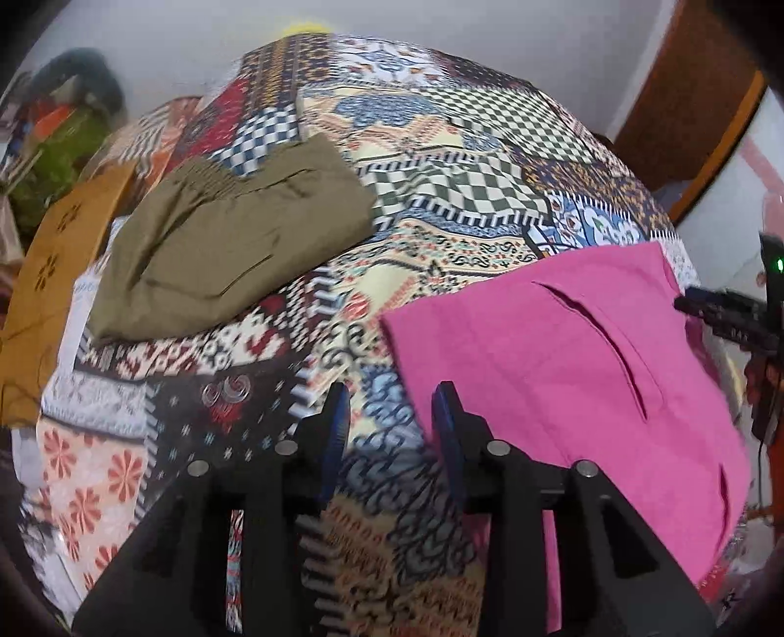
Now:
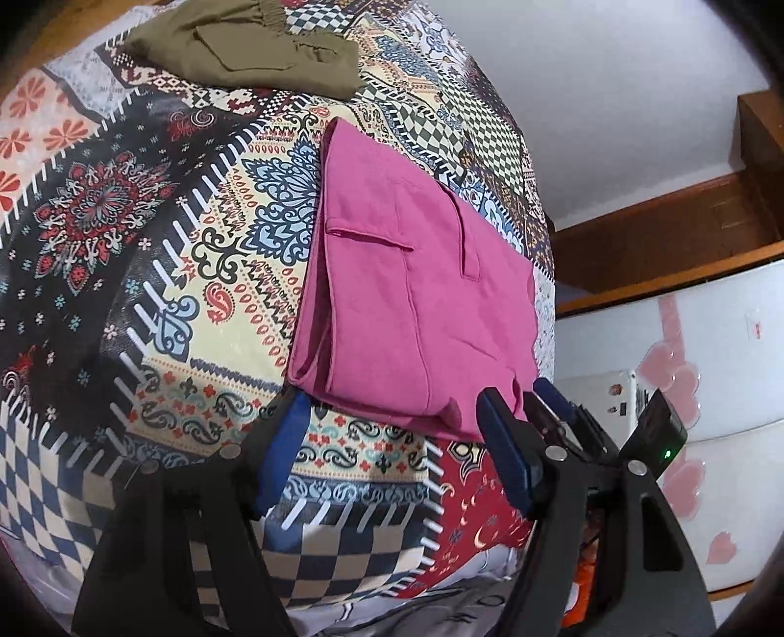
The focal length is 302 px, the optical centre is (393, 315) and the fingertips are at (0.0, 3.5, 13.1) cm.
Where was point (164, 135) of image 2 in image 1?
[215, 428]
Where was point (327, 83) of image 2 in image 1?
[333, 233]
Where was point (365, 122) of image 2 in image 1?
[416, 258]
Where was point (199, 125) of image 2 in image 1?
[238, 399]
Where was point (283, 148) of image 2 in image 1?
[356, 402]
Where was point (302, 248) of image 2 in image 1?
[464, 551]
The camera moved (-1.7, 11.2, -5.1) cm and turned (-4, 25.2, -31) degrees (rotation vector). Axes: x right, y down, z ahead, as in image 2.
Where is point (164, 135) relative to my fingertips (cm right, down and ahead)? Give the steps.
Same point in image 1: (215, 428)
Lens distortion: too large to triangulate
Depth by eye ≈ 14.1 cm
Right of the camera ≈ -16.7 cm
Down from the camera ≈ -13.1 cm
From the fingertips = (right, down, depth) - fingertips = (-16.7, -13.1, 14.1) - (0.0, 3.5, 13.1) = (-16.7, -16.6, 1.0) cm
Between the fingers? no
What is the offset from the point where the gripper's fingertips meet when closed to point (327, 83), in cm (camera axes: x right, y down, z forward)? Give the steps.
Same point in image 1: (333, 233)
Lens distortion: too large to triangulate
Depth by eye ≈ 20.8 cm
Right of the camera ≈ -6.0 cm
Down from the camera ≈ -20.9 cm
From the fingertips = (right, down, depth) - fingertips = (-6.0, -20.9, 20.8) - (0.0, 3.5, 13.1) = (-6.0, -24.4, 7.7) cm
Between the fingers? no
